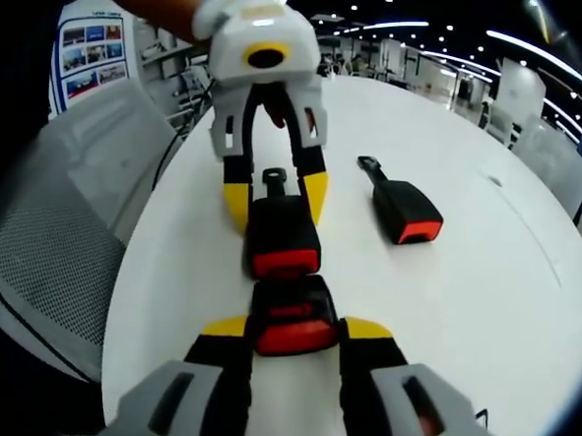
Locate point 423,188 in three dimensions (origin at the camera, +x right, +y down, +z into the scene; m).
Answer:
(0.174, -0.041, 0.232)

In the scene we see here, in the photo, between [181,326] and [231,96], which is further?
[231,96]

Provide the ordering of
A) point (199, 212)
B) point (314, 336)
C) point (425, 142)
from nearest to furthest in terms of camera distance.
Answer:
point (314, 336) < point (199, 212) < point (425, 142)

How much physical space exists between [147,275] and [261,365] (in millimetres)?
128

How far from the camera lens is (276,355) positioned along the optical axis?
0.335 feet

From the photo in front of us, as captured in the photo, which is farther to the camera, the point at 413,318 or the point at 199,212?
the point at 199,212

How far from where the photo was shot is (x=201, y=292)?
141 millimetres

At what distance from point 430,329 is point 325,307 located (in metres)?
0.09

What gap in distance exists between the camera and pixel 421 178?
248 mm

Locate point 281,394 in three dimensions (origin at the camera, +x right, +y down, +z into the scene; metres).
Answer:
(-0.006, 0.104, 0.091)

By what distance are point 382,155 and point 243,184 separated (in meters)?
0.23

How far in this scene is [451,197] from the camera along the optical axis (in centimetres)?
22.1

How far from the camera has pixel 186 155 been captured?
312 mm

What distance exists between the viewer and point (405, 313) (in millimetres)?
124

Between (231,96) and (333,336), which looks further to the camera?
(231,96)

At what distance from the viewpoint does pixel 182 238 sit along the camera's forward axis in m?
0.18

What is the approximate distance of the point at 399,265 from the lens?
0.505 ft

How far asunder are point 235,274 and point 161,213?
5.20 inches

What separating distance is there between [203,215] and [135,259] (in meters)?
0.09

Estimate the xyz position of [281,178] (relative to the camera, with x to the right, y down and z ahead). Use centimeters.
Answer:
(-1.1, -4.5, 23.5)

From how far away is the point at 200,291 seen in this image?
5.60 inches

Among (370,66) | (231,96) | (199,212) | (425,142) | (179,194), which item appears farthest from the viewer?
(370,66)

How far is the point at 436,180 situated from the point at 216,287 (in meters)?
0.31
